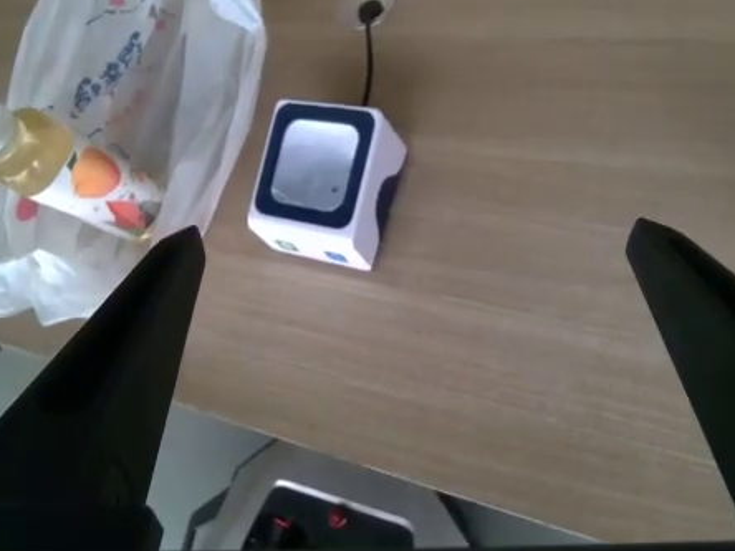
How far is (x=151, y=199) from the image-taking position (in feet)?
1.60

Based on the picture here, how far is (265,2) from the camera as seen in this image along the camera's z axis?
1.796 ft

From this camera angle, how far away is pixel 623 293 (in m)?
0.37

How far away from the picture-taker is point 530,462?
0.36 m

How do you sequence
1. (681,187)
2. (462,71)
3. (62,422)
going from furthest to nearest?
1. (462,71)
2. (681,187)
3. (62,422)

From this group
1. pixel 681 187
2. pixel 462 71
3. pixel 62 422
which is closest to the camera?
pixel 62 422

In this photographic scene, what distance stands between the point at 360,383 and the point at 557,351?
144mm

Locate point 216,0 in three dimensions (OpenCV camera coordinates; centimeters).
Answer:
(-13.3, -24.1, 46.7)

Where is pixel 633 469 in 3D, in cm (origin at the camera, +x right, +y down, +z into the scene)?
(16.8, 12.3, 34.0)

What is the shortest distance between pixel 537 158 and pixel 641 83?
96 millimetres

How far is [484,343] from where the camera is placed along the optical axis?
389 mm

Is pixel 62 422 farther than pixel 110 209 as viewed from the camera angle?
No

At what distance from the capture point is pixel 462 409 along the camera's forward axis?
381mm

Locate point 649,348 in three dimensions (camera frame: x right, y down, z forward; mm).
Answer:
(187, 48, 356)

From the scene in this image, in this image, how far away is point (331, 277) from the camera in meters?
0.44

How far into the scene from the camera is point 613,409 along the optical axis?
1.158ft

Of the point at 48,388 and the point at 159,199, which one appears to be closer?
the point at 48,388

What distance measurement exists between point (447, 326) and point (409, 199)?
0.11 meters

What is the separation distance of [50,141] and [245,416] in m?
0.26

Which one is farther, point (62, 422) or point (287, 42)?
point (287, 42)

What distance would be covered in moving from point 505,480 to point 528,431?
0.119 ft

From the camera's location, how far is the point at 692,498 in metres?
0.33

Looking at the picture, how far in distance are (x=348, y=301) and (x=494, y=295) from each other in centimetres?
11.3
